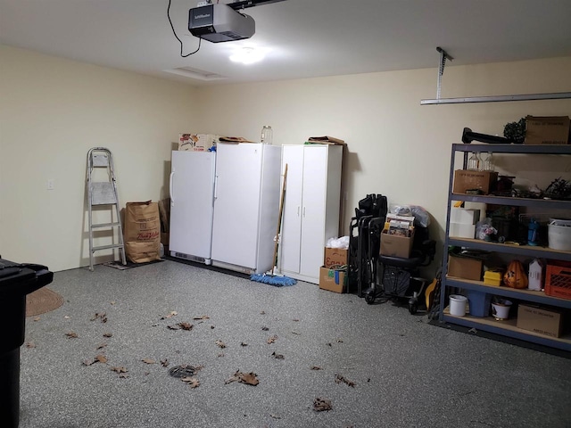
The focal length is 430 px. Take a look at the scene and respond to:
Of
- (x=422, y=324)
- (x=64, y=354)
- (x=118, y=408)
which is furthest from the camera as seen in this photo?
(x=422, y=324)

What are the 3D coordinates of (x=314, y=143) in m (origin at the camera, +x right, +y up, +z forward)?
(0.36, 0.88, 5.31)

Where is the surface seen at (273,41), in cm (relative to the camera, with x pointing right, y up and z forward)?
(-11, 163, 402)

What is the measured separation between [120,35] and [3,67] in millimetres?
1699

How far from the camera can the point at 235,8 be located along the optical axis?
287cm

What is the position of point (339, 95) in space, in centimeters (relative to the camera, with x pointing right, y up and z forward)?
(70, 153, 553)

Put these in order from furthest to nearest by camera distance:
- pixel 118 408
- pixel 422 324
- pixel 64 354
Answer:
pixel 422 324, pixel 64 354, pixel 118 408

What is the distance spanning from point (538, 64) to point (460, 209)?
65.4 inches

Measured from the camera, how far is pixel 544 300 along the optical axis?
3678mm

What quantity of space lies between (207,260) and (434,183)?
3.20 m

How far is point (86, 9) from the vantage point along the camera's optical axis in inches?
132

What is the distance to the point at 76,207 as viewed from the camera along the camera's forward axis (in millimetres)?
5555

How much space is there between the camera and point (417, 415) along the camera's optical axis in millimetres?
2594

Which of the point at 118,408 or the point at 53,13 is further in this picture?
the point at 53,13

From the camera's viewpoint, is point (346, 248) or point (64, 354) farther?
point (346, 248)

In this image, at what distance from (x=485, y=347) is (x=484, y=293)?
61 centimetres

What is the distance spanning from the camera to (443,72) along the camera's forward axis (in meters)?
4.76

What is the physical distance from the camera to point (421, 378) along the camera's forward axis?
10.0 ft

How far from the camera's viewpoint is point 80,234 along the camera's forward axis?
5.64m

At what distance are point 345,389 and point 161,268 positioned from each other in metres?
3.61

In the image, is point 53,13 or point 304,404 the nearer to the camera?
point 304,404

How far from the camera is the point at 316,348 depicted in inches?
138

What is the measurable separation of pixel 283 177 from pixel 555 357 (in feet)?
11.5
